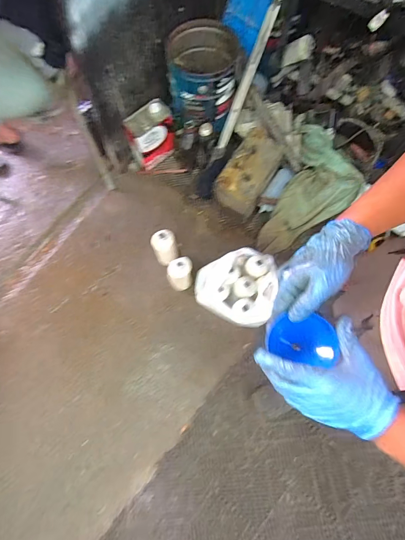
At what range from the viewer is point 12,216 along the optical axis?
1.470m

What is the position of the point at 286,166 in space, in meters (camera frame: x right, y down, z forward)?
(0.355, -0.433, 1.389)

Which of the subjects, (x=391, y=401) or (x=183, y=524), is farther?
(x=183, y=524)

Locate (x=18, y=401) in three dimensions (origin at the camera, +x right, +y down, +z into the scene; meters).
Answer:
(-0.750, 0.538, 1.213)

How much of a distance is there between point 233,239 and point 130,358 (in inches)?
27.71

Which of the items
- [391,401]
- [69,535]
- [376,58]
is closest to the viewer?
[391,401]

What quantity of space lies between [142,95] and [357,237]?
125.9cm

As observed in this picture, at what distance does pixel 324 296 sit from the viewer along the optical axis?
0.388 meters

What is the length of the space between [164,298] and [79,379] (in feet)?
1.603

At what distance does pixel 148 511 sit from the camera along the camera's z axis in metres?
1.071

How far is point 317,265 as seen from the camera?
0.392m

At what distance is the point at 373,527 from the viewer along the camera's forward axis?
107.5 centimetres

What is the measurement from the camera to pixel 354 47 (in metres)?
1.318

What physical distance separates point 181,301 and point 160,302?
94mm

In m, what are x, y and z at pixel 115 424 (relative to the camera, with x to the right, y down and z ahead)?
(-0.345, 0.611, 1.183)

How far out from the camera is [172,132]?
1394 mm

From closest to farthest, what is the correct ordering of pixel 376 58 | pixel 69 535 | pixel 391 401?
1. pixel 391 401
2. pixel 69 535
3. pixel 376 58

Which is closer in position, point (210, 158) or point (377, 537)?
point (377, 537)

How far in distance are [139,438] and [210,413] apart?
0.949 ft

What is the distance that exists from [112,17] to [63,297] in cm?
101.6

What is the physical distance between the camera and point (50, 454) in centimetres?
113.1

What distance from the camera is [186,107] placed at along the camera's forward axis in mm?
1346
